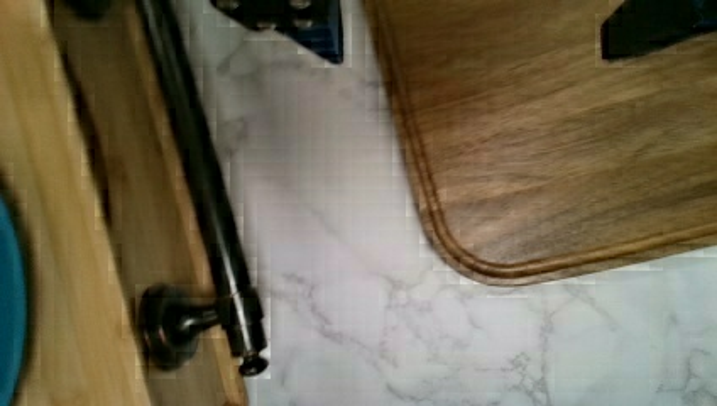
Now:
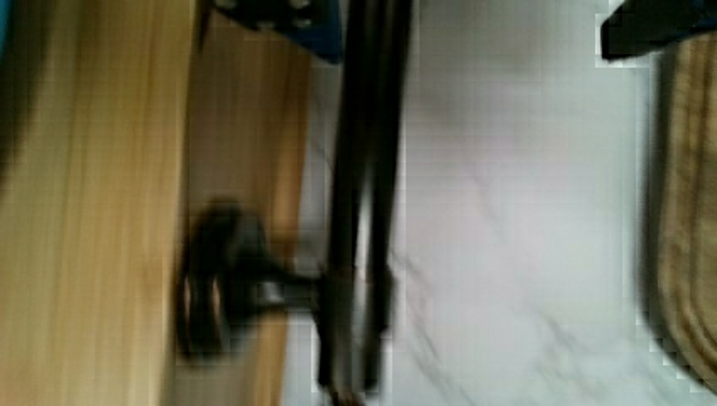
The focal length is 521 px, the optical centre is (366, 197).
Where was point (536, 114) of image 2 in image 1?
[332, 158]
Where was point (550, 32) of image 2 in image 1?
[322, 108]
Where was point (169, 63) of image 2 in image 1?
[95, 229]
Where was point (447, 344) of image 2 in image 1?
[332, 314]
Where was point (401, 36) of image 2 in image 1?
[211, 164]
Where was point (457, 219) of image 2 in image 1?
[311, 237]
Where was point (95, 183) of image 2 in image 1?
[80, 296]
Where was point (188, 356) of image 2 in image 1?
[158, 364]
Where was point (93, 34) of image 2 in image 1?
[55, 229]
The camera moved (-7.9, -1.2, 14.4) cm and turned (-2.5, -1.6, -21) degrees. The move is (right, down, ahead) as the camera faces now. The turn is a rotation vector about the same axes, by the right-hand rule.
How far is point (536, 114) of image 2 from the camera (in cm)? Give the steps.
Same point in image 1: (332, 158)
Lens distortion: small
Corrected for the turn = (332, 158) rotated by (2.5, 1.6, 21) degrees = (367, 129)
Parallax in x = 367 - 536 = -169 px
Pixels from centre = 367 - 366 = 1 px
Depth = (focal length * move right - pixels from centre * move ahead) / parallax = (521 * (-7.9) - 1 * 14.4) / (-169) = (-4115.9 - 14.4) / (-169) = -4130.3 / (-169) = 24.4 cm
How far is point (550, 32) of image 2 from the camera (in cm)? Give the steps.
Same point in image 1: (322, 108)
Lens distortion: small
Corrected for the turn = (322, 108) rotated by (2.5, 1.6, 21) degrees = (375, 78)
Parallax in x = 375 - 550 = -175 px
Pixels from centre = 375 - 366 = 9 px
Depth = (focal length * move right - pixels from centre * move ahead) / parallax = (521 * (-7.9) - 9 * 14.4) / (-175) = (-4115.9 - 129.6) / (-175) = -4245.5 / (-175) = 24.3 cm
